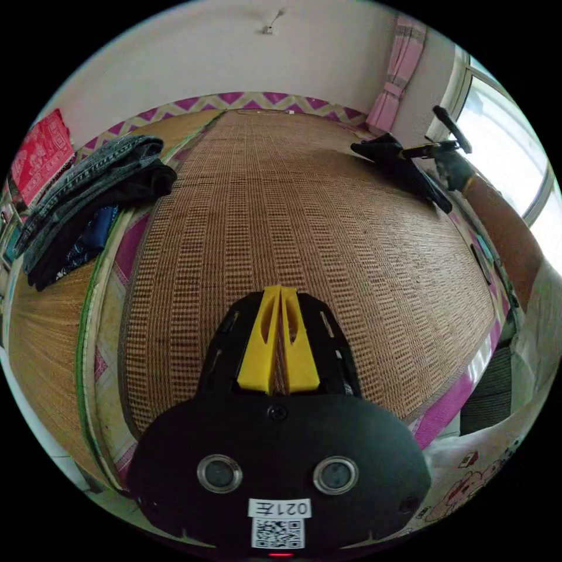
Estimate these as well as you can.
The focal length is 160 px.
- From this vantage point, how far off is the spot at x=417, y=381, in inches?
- About 5.9 in.
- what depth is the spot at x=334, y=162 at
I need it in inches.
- About 15.1 in.
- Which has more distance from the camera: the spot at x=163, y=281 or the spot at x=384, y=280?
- The spot at x=384, y=280.
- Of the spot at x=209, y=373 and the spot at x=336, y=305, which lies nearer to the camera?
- The spot at x=209, y=373.
